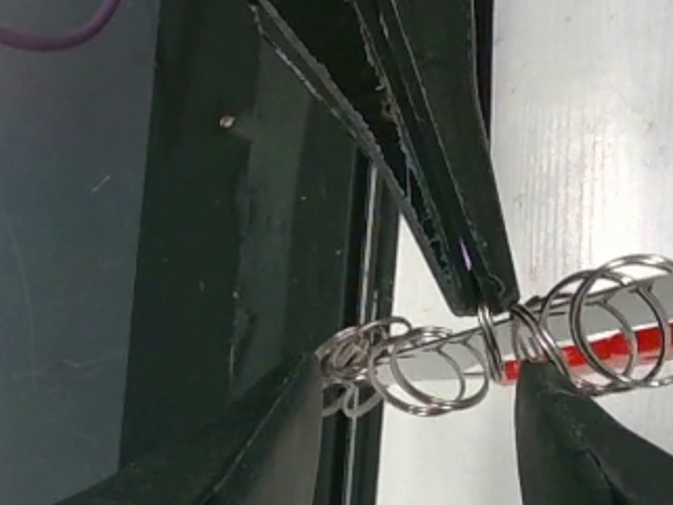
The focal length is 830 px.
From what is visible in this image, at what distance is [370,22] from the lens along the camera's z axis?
0.120m

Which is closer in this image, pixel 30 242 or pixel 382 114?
pixel 382 114

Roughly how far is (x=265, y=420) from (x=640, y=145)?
26.9 centimetres

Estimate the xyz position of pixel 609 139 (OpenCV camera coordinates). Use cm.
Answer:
(11.5, -4.8, 33.9)

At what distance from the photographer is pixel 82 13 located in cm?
50.9

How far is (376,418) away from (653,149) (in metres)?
0.174

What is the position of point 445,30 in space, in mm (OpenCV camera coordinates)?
(16, -32, 120)

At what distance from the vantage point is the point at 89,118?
19.55 inches

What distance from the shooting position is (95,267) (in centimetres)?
48.3

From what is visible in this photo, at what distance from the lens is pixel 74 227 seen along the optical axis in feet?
1.621

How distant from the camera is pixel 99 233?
484 millimetres

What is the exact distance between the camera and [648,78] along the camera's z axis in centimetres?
33.2

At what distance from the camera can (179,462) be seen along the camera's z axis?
0.314 ft

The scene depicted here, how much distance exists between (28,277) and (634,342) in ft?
1.445

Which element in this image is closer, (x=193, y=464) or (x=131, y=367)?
(x=193, y=464)

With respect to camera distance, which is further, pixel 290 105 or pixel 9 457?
pixel 9 457

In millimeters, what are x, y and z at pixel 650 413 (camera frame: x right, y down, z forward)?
(126, 65, 318)

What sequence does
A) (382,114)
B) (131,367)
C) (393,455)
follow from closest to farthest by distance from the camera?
1. (382,114)
2. (393,455)
3. (131,367)

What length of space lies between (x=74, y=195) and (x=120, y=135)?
0.154 feet

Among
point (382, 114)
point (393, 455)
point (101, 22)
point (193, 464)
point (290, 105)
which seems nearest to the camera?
point (193, 464)

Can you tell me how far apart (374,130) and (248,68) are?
326mm

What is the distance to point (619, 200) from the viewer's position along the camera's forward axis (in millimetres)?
333
